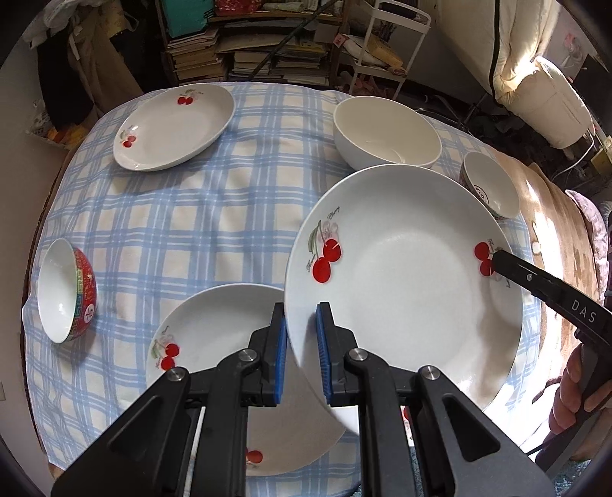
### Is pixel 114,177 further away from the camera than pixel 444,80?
Nope.

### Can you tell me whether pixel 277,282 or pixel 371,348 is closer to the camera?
Pixel 371,348.

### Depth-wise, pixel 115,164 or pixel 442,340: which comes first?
Pixel 442,340.

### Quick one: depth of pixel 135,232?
Approximately 21.2 cm.

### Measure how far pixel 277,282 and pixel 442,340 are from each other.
Approximately 15.2 cm.

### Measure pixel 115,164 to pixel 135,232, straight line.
Approximately 13.6 cm.

